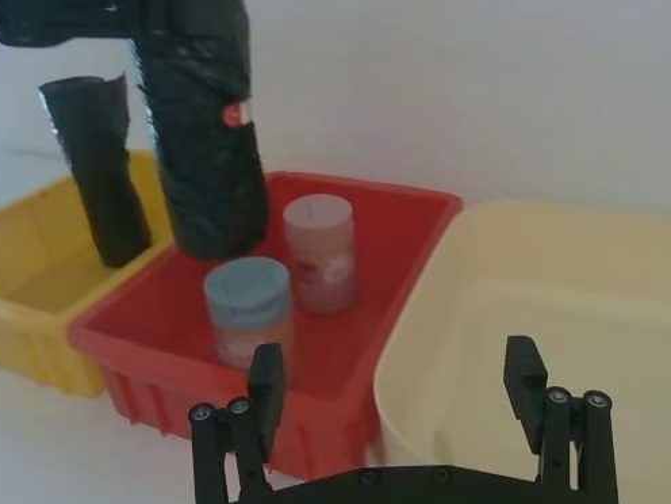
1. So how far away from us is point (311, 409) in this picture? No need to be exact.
25 cm
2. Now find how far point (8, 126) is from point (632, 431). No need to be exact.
80 cm
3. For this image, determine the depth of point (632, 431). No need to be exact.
31 cm
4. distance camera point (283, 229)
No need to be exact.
49 cm
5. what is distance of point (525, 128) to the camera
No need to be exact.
45 cm
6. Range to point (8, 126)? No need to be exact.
74 cm
